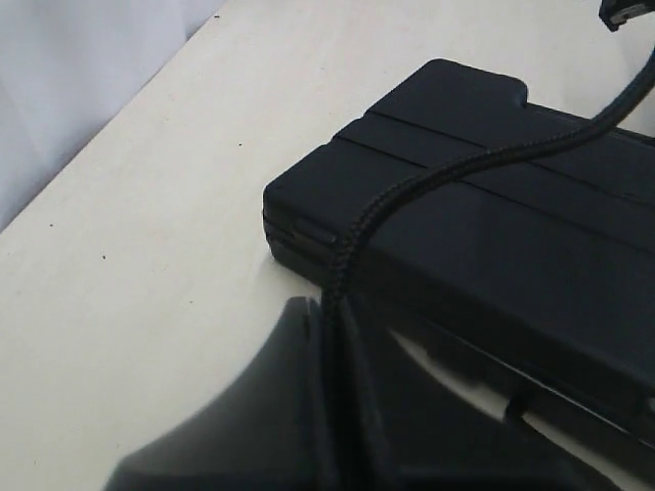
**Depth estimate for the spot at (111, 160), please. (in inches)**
The spot at (111, 160) sits about 15.9 in away.

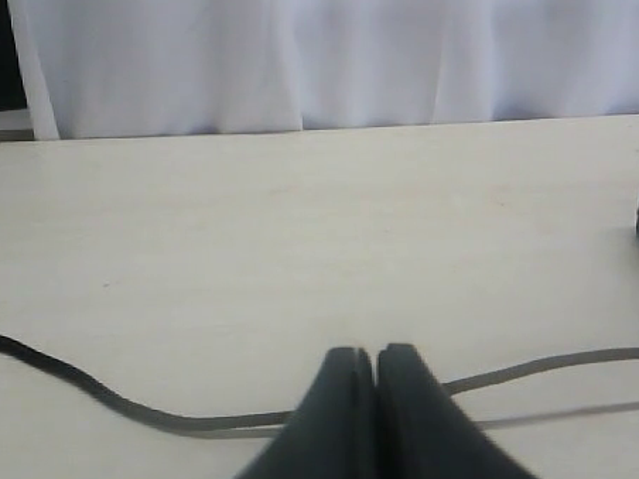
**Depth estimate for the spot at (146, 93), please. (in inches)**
The spot at (146, 93) sits about 25.3 in away.

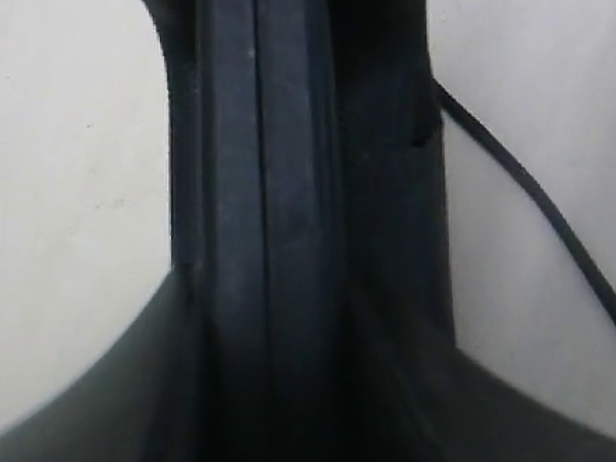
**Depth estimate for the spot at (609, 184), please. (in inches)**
The spot at (609, 184) sits about 13.1 in away.

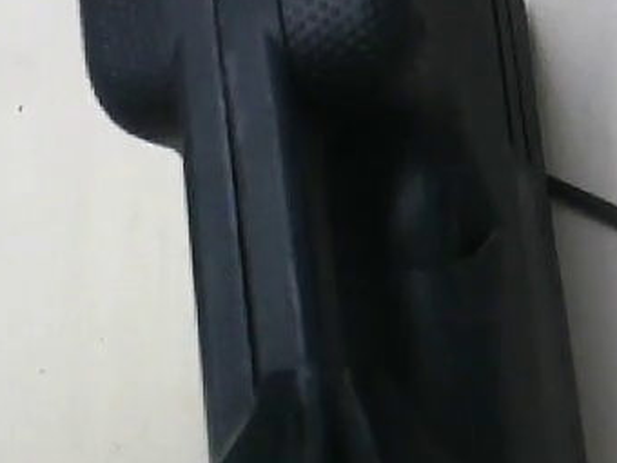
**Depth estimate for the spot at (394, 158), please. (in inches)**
The spot at (394, 158) sits about 6.1 in away.

